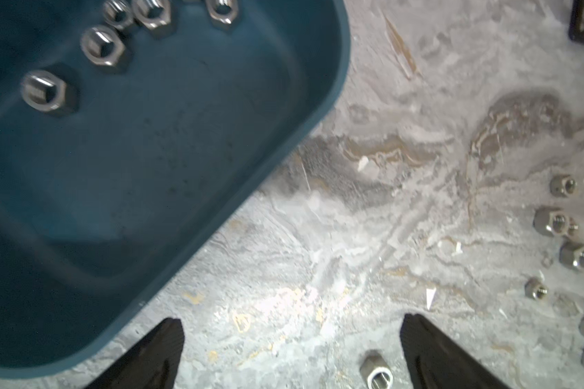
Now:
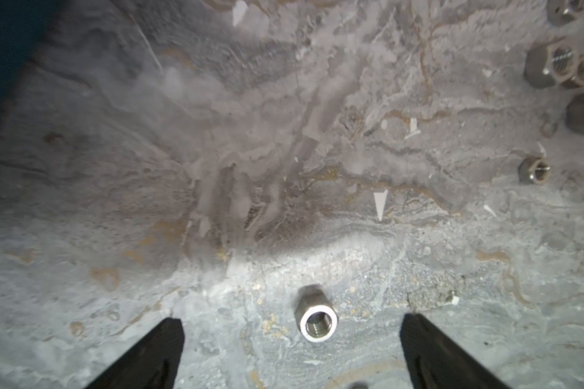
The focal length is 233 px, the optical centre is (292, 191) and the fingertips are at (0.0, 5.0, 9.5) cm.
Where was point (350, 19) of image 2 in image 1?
[428, 176]
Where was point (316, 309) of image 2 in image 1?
[381, 369]
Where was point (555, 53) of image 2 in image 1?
[554, 217]
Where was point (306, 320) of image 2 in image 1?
[372, 376]
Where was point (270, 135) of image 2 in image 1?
[367, 241]
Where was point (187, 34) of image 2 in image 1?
[330, 172]
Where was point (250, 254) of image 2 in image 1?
[338, 319]
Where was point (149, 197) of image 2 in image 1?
[282, 270]
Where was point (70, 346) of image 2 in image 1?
[204, 368]
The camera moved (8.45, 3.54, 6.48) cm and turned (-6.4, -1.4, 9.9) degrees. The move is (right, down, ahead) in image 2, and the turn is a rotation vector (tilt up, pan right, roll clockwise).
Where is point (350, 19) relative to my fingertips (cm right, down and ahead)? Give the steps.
Match in image 1: (428, 176)
Lens distortion: small, but non-square pixels can throw off triangulation
Depth by eye ≈ 13.1 cm
Right of the camera ≈ 3.3 cm
Down from the camera ≈ -9.1 cm
Offset = (right, down, depth) - fingertips = (3.3, -9.1, 13.1) - (0.0, 5.0, 9.5) = (3.3, -14.1, 3.6) cm
Between the fingers? no
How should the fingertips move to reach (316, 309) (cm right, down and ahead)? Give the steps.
Match in image 1: (381, 369)
Lens distortion: small
Without the rotation = (381, 369) rotated by (6.4, 1.4, -9.9) degrees = (407, 316)
Parallax in x = 407 - 316 = 91 px
Pixels from centre = 407 - 292 = 115 px
Depth = (focal length · move right - pixels from centre · move ahead) / parallax = (233 · 8.45 - 115 · 6.48) / 91 = (1968.85 - 745.2) / 91 = 1223.65 / 91 = 13.4 cm
Right of the camera ≈ 1.4 cm
Down from the camera ≈ 6.3 cm
Offset = (right, down, depth) - fingertips = (1.4, 6.3, 13.4) - (0.0, 5.0, 9.5) = (1.4, 1.3, 3.9) cm
Between the fingers? no
